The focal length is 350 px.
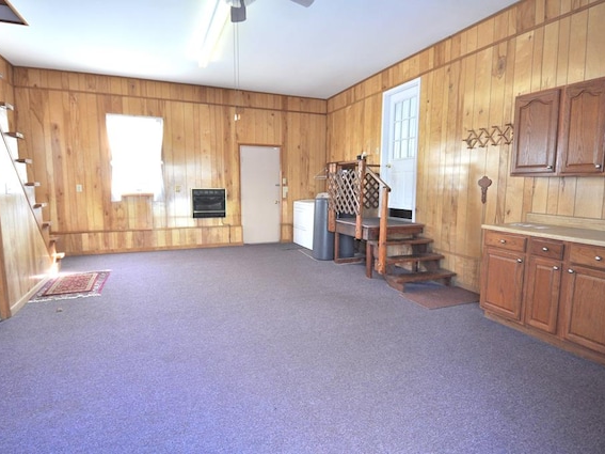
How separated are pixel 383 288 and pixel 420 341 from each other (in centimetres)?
140

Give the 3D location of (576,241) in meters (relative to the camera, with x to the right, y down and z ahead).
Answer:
(1.97, 0.11, 2.50)

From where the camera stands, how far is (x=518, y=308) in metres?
2.96

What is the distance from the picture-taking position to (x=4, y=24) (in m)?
4.11

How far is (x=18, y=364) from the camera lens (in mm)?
2473

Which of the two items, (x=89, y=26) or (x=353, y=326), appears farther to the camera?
(x=89, y=26)

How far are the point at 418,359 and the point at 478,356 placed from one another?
1.50 feet

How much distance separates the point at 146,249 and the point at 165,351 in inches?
169

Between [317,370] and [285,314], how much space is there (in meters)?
1.05

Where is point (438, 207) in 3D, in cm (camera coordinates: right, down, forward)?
(177, -25, 458)

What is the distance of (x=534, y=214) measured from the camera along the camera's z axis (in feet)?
11.0

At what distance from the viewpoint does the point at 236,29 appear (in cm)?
412

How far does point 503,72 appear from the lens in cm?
364

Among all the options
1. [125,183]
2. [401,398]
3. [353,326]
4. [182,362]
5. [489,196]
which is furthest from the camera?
[125,183]

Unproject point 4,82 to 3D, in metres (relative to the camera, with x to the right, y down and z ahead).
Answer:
(-4.34, -2.10, 5.25)

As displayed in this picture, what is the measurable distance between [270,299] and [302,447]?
7.14ft

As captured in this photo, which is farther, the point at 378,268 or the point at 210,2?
the point at 378,268

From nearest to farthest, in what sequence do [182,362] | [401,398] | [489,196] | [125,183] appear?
[401,398] → [182,362] → [489,196] → [125,183]

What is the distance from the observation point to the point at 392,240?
179 inches

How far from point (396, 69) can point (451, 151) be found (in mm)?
1741

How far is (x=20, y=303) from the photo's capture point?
3.58m

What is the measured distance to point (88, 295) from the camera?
3.98 metres

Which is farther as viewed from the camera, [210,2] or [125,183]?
[125,183]
